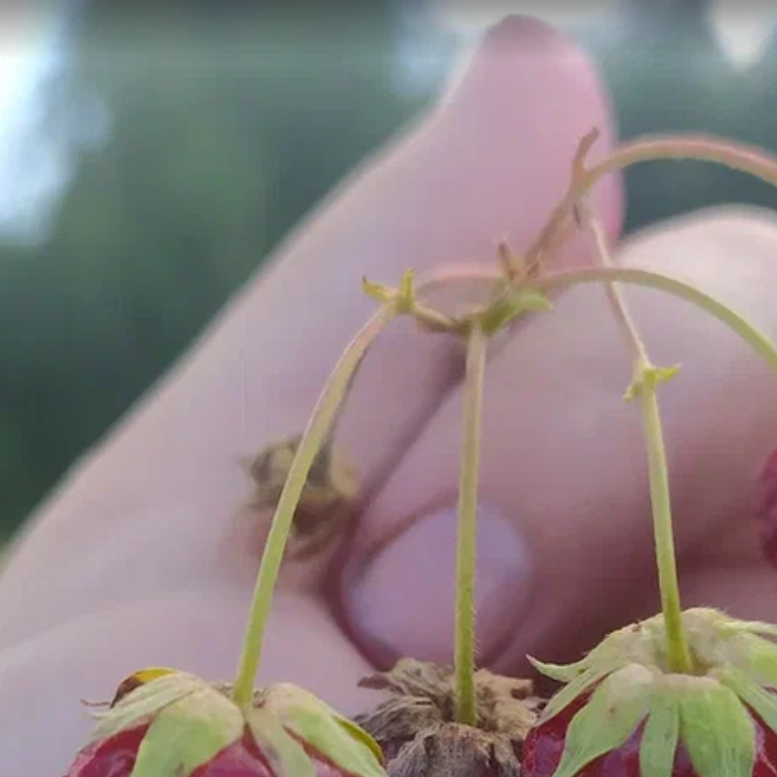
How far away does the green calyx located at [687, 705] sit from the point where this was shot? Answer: Around 124 millimeters.
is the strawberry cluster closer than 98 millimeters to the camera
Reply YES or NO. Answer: NO
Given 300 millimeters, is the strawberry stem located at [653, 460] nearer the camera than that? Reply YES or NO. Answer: YES
